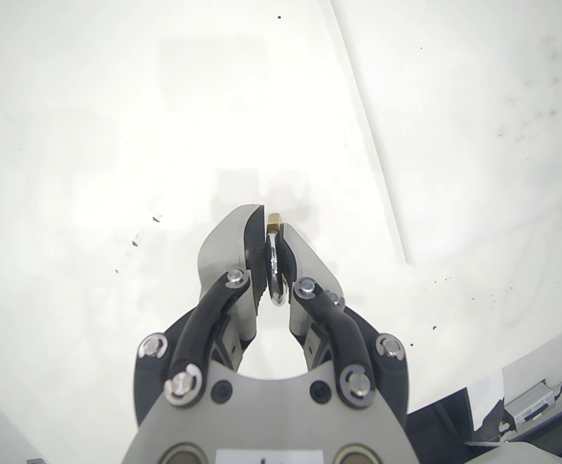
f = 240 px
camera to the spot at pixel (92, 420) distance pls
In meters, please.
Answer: 0.192
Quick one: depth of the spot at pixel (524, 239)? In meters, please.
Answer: 0.187
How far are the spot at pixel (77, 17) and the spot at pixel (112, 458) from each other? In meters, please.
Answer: 0.365
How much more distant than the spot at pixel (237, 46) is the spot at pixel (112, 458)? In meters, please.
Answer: 0.064
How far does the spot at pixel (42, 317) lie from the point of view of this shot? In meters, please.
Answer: 0.167
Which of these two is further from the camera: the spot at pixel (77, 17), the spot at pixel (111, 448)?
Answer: spot at pixel (111, 448)
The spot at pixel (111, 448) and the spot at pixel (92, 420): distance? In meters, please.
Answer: 0.037
